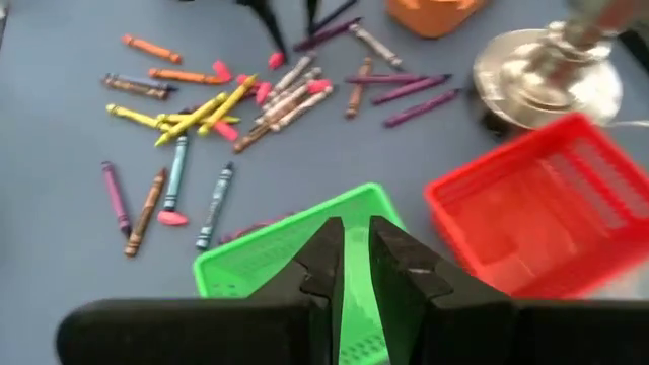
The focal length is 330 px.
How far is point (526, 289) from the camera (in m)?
0.261
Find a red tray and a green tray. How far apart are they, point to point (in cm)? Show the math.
Red tray: at (539, 209), depth ≈ 29.2 cm
Green tray: at (235, 268), depth ≈ 27.1 cm
Gap across the image ≈ 26.9 cm
Depth gap = 29.2 - 27.1 = 2.1 cm
Distance = √(gap across the image² + depth gap²) = √(26.9² + 2.1²) = 27.0 cm
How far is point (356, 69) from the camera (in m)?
0.371
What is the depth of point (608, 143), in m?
0.256
